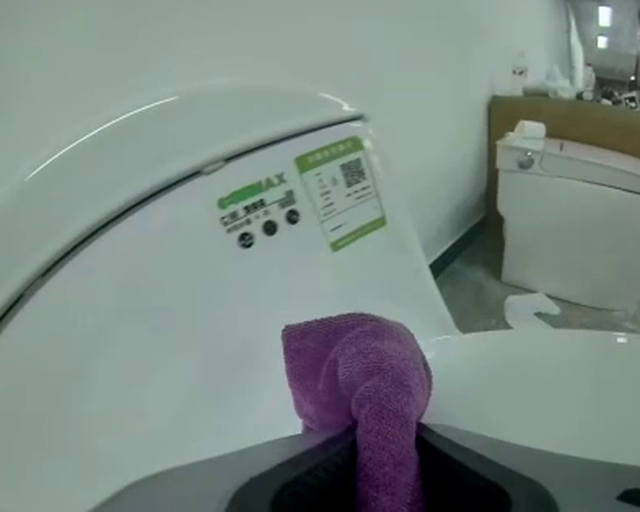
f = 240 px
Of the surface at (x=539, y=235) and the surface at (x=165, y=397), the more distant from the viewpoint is the surface at (x=539, y=235).
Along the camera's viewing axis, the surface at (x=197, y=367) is 13.2 centimetres out.
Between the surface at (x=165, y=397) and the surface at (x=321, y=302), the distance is 11.5 centimetres.
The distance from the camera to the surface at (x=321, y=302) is 17.6 centimetres.
